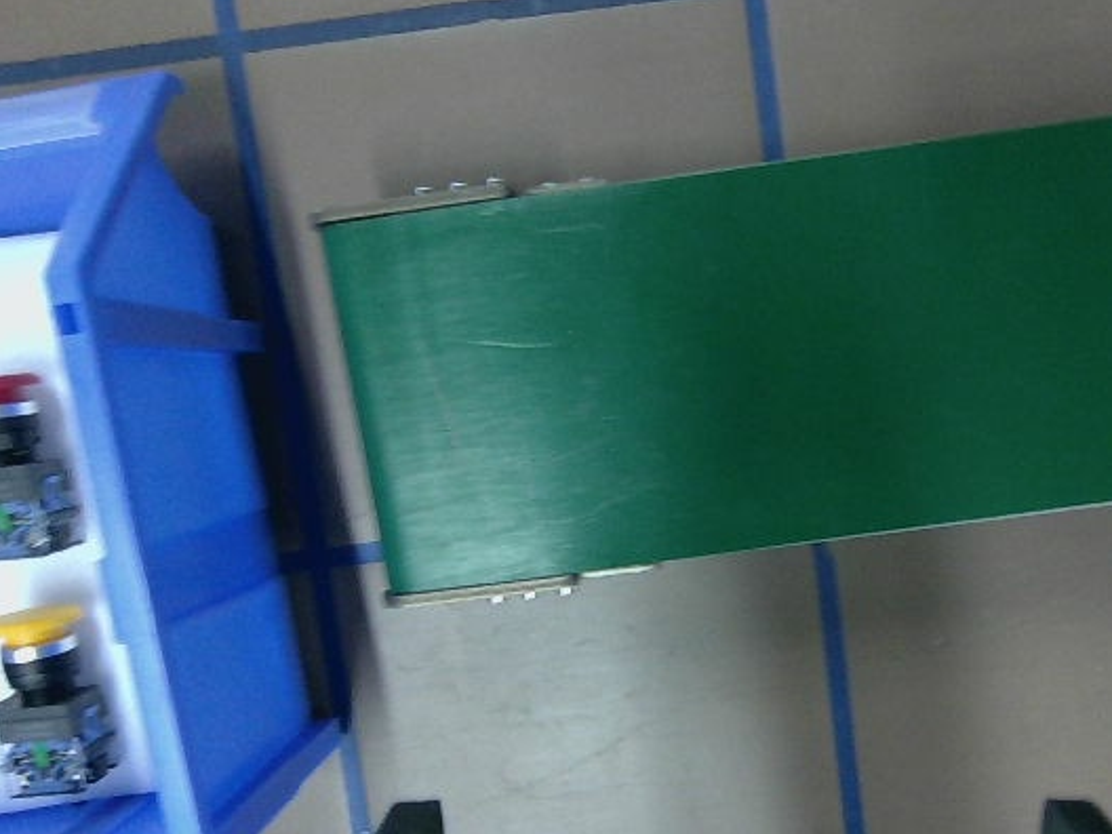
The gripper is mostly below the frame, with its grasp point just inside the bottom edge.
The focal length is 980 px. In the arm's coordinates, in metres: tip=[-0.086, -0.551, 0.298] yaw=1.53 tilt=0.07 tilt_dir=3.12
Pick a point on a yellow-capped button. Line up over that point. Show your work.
Yellow-capped button: pixel (26, 628)
Where the gripper would land: (708, 562)
Error right in the image ≈ -0.291 m
Error up in the image ≈ -0.014 m
Image right, in the arm's axes = (cos(yaw), sin(yaw)) = (cos(1.53), sin(1.53)) = (0.041, 0.999)
Image up, in the arm's axes = (-sin(yaw), cos(yaw)) = (-0.999, 0.041)
Move = error right × image right + error up × image up = -0.291 × (0.041, 0.999) + (-0.014) × (-0.999, 0.041) = (0.002, -0.291) m
Goal = tip + move = (-0.086, -0.551) + (0.002, -0.291) = (-0.084, -0.842) m
Distance to move = √(0.002² + (-0.291)²) = 0.291 m
Lined up before moving (within 0.02 m)? 0.291 ≥ 0.02, so no
